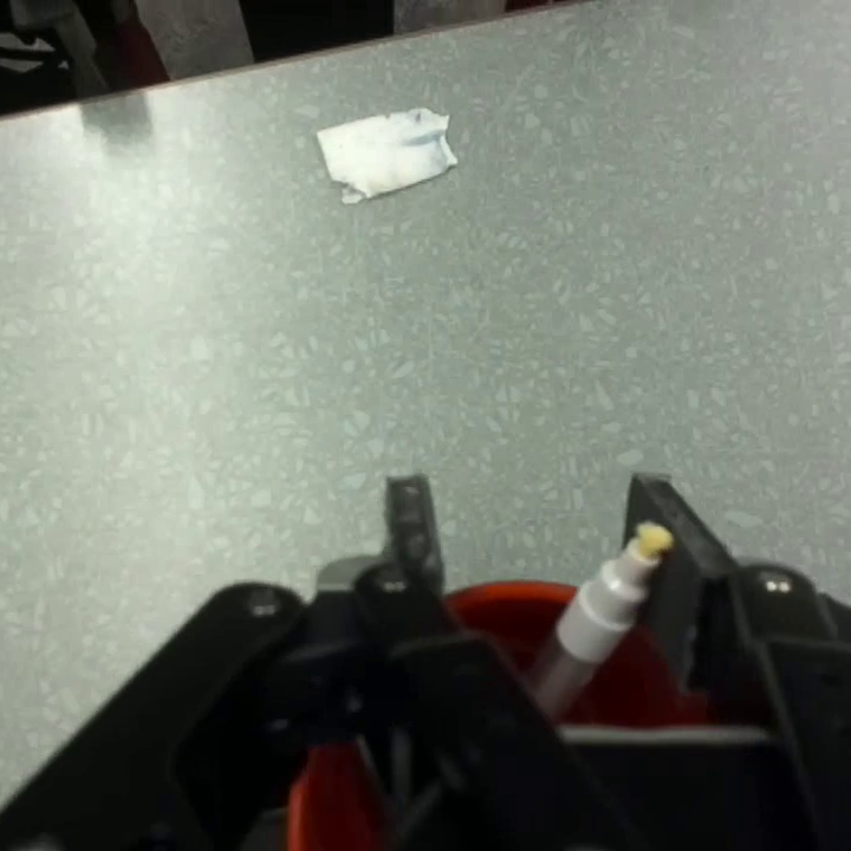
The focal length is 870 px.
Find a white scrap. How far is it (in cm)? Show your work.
Location: (387, 155)
Edge pixels: (326, 169), (445, 134)
Apparent size = sqrt((445 - 326)^2 + (169 - 134)^2) = 124 px
Actual size: about 3.9 cm
Depth = focal length * actual size / apparent size = 870 * 3.9 / 124 = 27.4 cm
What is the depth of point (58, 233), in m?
0.27
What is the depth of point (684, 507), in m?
0.15
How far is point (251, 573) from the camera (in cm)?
25.3
